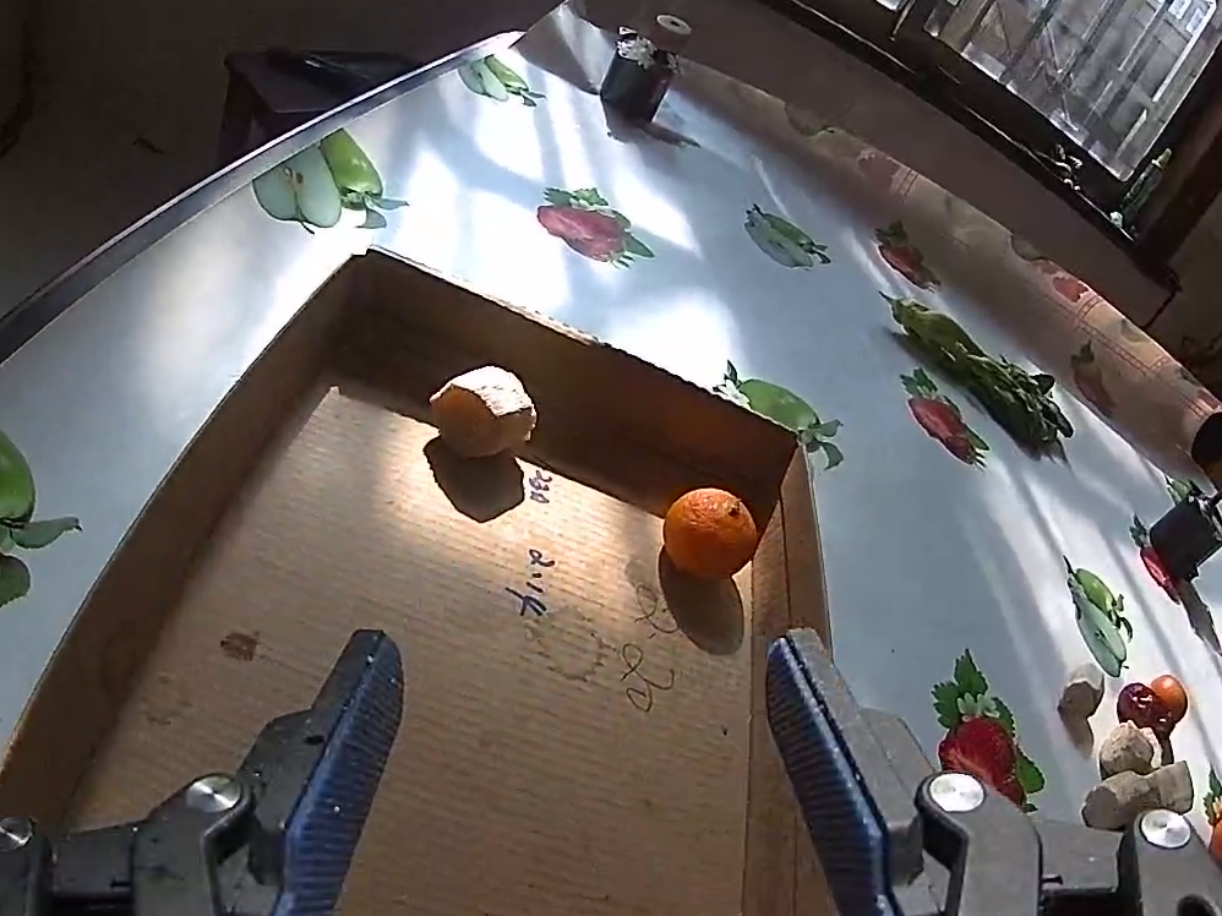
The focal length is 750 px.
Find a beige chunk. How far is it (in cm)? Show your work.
Pixel: (483, 413)
Endpoints: (442, 434), (527, 392)
Span in the image = √((527 − 442)² + (434 − 392)²) = 95 px
True span ≈ 3.4 cm
Distance from the camera = focal length × true span / span in the image = 750 × 3.4 / 95 = 26.8 cm
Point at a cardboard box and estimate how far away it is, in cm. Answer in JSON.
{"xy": [585, 844], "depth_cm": 19.5}
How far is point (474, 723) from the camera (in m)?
0.21
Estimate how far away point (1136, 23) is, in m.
1.01
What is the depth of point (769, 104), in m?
0.67
